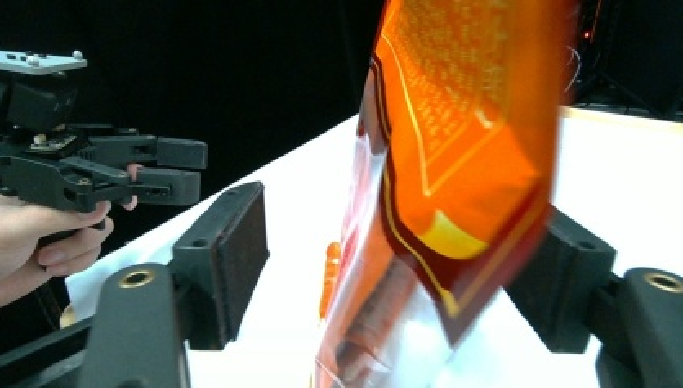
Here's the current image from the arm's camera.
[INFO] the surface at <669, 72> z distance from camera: 1271 millimetres
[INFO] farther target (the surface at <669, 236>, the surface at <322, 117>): The surface at <322, 117>
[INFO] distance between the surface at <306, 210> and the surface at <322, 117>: 1112 millimetres
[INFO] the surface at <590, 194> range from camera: 299 millimetres
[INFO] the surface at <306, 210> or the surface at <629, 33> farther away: The surface at <629, 33>
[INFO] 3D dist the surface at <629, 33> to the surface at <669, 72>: 318 millimetres
